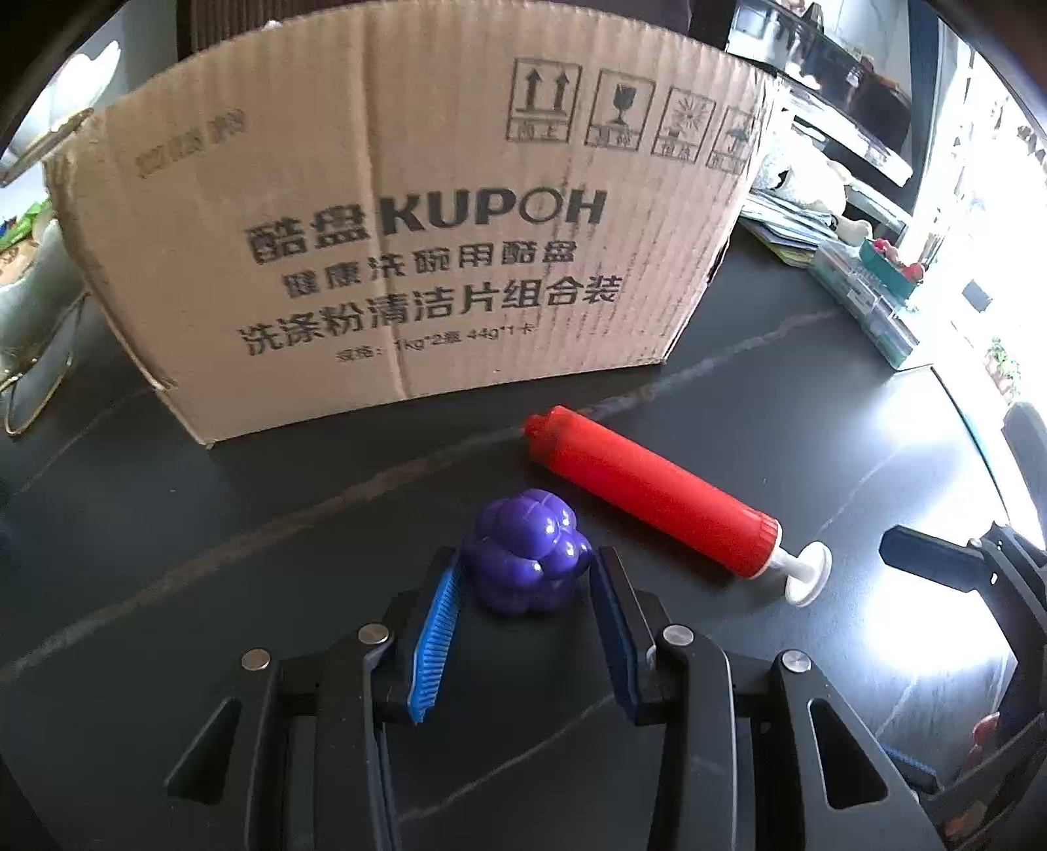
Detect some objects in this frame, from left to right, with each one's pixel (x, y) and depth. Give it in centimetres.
red hand pump: [661, 494]; 13.5 cm
stack of paper: [793, 232]; 30.0 cm

